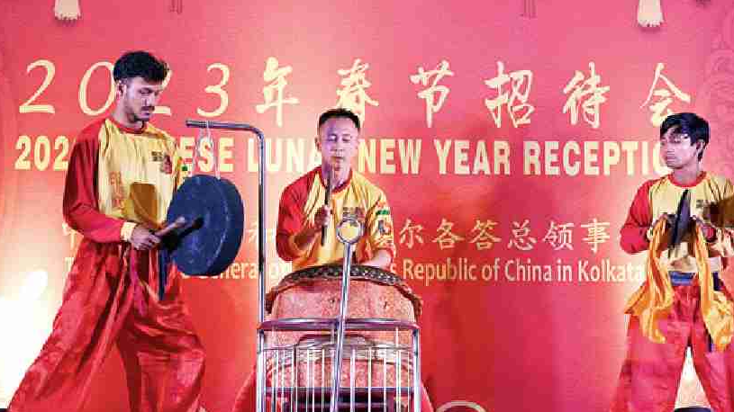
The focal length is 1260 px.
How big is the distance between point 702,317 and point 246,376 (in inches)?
94.9

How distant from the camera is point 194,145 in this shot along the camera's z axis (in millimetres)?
6818

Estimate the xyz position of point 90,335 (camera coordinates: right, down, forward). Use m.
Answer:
(-1.30, 0.61, 5.90)

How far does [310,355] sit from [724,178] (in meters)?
2.64

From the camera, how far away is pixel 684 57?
714 centimetres

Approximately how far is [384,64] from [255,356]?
1.78 meters

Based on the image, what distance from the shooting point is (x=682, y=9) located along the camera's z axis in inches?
283

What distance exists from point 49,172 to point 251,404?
1.76 meters

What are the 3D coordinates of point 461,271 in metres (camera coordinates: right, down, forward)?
(0.52, 0.36, 6.93)

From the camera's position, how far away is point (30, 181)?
6852 mm

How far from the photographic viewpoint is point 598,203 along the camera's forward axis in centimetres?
703

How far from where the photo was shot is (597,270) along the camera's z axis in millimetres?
6968

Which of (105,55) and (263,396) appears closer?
(263,396)

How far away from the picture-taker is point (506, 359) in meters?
6.85

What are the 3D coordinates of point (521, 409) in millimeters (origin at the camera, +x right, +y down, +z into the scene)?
(835, 1106, 6804)

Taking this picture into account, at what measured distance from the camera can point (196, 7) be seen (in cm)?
703

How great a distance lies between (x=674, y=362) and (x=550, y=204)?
119 cm

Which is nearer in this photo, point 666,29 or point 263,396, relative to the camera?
point 263,396

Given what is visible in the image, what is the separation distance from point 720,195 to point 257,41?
2.64 m

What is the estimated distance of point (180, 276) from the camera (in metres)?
6.53

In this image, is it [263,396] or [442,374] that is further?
[442,374]
